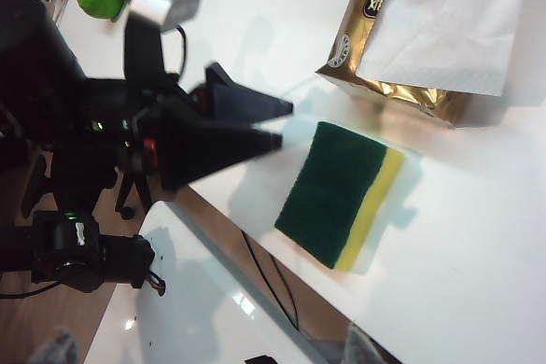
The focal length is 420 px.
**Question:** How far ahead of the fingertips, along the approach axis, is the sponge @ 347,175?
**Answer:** Still 215 millimeters.

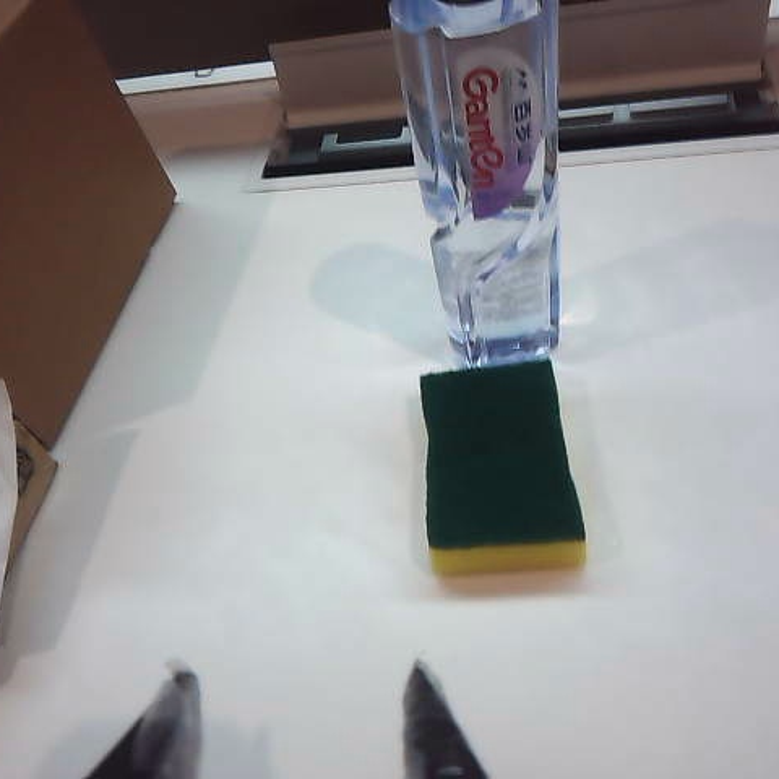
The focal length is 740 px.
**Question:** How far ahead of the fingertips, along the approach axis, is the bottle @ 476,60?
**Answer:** Still 220 millimeters.

